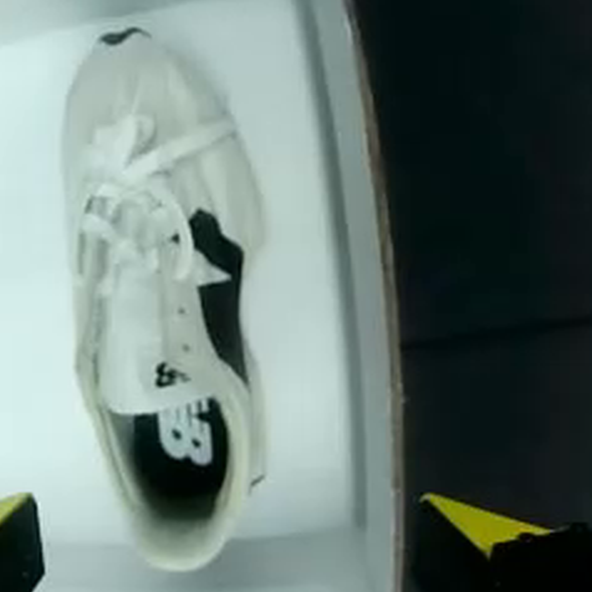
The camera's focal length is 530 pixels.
To pick up the white sneaker at (167, 225), how wide is it across?
A. 2.0 centimeters
B. 8.4 centimeters
C. 5.2 centimeters
D. 3.2 centimeters
B
Find the distance between the white sneaker at (167, 225) and the camera.
A. 24.3 centimeters
B. 11.4 centimeters
A
